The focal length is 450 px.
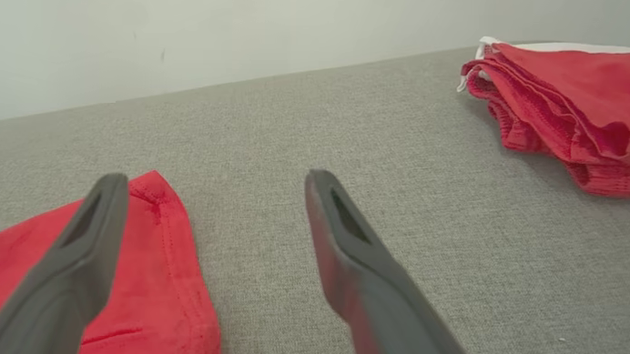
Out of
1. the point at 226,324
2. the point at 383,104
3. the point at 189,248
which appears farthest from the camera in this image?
the point at 383,104

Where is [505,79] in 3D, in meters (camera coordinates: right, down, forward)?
(0.127, -0.067, 0.326)

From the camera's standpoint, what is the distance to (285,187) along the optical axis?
29.5 centimetres

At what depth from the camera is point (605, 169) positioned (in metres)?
0.263

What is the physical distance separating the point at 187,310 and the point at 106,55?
538mm

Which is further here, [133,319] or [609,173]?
[609,173]

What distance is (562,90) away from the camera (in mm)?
288

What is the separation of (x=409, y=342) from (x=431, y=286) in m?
0.170

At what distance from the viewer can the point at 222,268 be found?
0.794 feet

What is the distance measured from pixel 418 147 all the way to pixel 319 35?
0.364 meters

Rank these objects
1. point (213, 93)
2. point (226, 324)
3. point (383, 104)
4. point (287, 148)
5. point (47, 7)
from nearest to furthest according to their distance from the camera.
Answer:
point (226, 324), point (287, 148), point (383, 104), point (213, 93), point (47, 7)

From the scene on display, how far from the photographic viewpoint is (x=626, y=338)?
0.211m

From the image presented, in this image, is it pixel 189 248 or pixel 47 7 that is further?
pixel 47 7

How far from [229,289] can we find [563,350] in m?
0.152

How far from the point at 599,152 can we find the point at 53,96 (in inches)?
26.44

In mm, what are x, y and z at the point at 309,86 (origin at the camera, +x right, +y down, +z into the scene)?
(-7, -90, 443)

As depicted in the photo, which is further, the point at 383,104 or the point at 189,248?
the point at 383,104

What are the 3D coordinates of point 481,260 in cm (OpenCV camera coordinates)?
(8.3, 4.3, 24.4)

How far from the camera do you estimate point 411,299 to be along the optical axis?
0.251ft

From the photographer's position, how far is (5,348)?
0.055 meters

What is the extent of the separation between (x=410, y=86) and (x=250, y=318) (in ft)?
0.899

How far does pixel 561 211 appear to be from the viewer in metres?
0.269

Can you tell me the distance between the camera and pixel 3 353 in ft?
0.179
